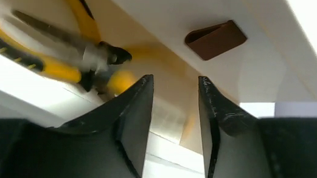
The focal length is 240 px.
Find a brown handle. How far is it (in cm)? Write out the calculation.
Pixel: (216, 39)
Edges: (191, 49), (238, 27)
Size in pixels = sqrt((238 - 191)^2 + (49 - 27)^2) = 52 px
Actual size: about 3.3 cm
Depth = focal length * actual size / size in pixels = 240 * 3.3 / 52 = 15.2 cm
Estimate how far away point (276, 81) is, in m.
0.191
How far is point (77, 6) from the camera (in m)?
0.192
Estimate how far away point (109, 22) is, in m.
0.219
